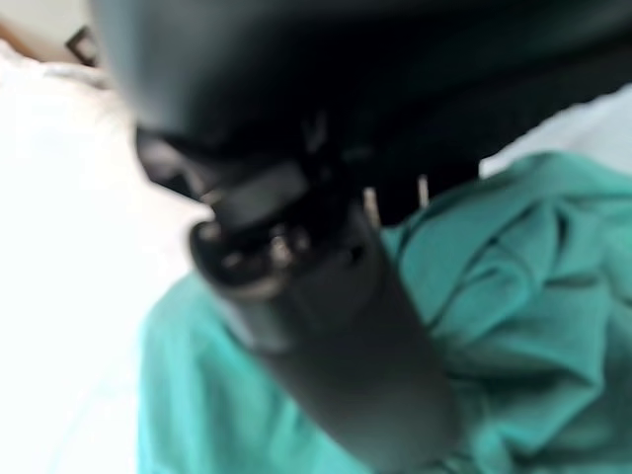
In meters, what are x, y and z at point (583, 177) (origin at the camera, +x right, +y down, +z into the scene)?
(0.100, -0.026, 0.111)

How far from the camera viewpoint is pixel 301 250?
0.215 feet

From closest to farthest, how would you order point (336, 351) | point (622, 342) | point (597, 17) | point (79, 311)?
point (597, 17), point (336, 351), point (622, 342), point (79, 311)

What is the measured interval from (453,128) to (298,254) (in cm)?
4.6

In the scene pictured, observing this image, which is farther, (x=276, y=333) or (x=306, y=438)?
(x=306, y=438)

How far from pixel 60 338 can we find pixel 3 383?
0.057 meters

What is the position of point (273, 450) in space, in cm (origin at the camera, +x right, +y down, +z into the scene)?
(-1.6, 7.9, 11.5)

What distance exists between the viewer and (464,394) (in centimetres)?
9.7

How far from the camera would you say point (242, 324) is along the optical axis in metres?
0.065

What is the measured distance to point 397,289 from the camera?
7.5 centimetres

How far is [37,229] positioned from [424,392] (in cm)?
35.8

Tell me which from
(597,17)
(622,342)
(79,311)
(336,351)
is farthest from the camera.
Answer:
(79,311)

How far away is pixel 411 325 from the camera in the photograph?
77 millimetres

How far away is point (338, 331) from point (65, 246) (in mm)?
309

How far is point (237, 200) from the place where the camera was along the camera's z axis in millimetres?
62

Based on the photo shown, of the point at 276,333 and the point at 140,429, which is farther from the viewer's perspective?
the point at 140,429

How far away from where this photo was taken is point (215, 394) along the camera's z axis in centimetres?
12.1

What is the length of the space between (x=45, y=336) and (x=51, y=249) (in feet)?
0.252

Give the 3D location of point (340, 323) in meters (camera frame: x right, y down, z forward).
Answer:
(0.006, 0.017, 0.068)

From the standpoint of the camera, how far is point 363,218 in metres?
0.070

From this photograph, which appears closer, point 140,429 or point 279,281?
point 279,281

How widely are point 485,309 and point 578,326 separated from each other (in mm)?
28

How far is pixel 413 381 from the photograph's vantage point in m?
0.078
